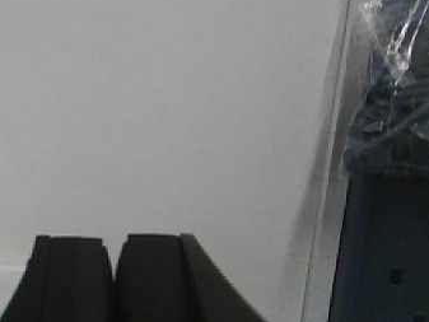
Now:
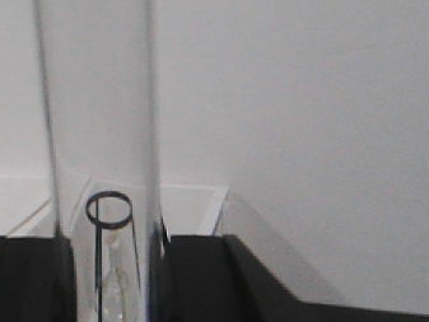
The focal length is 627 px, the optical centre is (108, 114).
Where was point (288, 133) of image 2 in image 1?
[87, 226]
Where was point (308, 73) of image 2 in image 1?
[104, 181]
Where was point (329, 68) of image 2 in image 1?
[120, 178]
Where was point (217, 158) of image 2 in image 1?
[30, 245]
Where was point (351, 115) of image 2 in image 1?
[135, 214]
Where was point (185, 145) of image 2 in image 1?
[3, 234]
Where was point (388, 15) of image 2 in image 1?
[163, 142]
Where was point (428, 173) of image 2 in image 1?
hidden
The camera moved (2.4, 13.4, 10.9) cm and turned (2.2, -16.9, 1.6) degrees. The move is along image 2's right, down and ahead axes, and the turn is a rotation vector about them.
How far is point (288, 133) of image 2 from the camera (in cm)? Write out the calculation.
In image 1: (87, 226)
Lens distortion: small
Without the rotation = (87, 226) rotated by (-2.2, 16.9, -1.6) degrees = (280, 254)
Parallax in y = 254 - 133 = 121 px
Pixels from centre = 254 - 114 = 140 px
Depth = (focal length · move down - pixels from centre · move ahead) / parallax = (627 · 13.4 - 140 · 10.9) / 121 = (8401.8 - 1526) / 121 = 6875.8 / 121 = 56.8 cm
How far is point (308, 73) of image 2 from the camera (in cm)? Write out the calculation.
In image 1: (104, 181)
Lens distortion: small
Without the rotation = (104, 181) rotated by (-2.2, 16.9, -1.6) degrees = (297, 207)
Parallax in y = 207 - 73 = 134 px
Pixels from centre = 207 - 114 = 93 px
Depth = (focal length · move down - pixels from centre · move ahead) / parallax = (627 · 13.4 - 93 · 10.9) / 134 = (8401.8 - 1013.7) / 134 = 7388.1 / 134 = 55.1 cm
